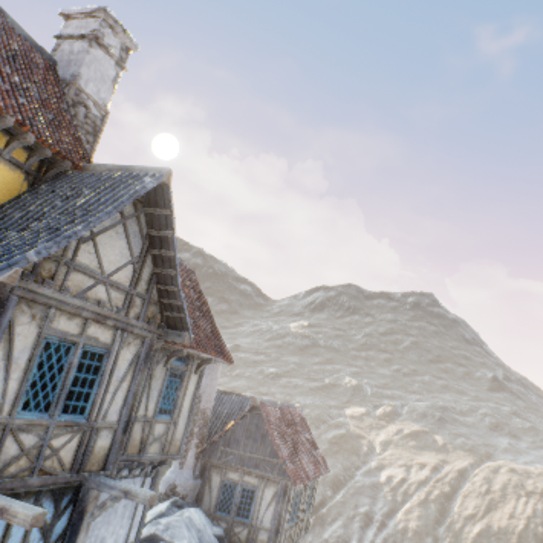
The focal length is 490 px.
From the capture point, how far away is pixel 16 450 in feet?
28.0

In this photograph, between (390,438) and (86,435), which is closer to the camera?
(86,435)

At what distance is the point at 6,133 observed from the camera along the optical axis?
9680 mm

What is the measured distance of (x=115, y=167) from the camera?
1057cm

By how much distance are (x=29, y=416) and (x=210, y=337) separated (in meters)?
7.47

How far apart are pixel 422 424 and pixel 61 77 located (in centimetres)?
6880

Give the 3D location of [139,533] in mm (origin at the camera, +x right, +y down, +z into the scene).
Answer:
(-3590, 7385, 14647)

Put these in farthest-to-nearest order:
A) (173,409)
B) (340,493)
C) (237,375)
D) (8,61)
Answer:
1. (237,375)
2. (340,493)
3. (173,409)
4. (8,61)

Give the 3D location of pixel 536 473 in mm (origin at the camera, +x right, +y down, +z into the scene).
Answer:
(30472, 23144, 53372)

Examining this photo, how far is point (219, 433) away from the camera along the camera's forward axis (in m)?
22.3

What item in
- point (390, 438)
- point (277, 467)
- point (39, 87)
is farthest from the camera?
point (390, 438)

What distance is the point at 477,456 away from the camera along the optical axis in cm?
6043

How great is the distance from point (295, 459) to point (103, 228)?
16614 millimetres

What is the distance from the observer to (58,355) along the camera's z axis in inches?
357

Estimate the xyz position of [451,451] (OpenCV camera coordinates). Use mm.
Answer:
(23647, 23383, 61651)

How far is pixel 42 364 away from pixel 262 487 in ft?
50.1

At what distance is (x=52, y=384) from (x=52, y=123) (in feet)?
17.7

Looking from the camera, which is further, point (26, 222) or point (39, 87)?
point (39, 87)

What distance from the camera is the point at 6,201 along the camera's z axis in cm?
991

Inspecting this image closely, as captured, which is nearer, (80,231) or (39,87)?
(80,231)

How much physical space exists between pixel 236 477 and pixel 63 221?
16595 mm

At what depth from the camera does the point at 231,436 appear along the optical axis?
73.5 ft

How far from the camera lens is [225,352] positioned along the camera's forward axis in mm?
16174
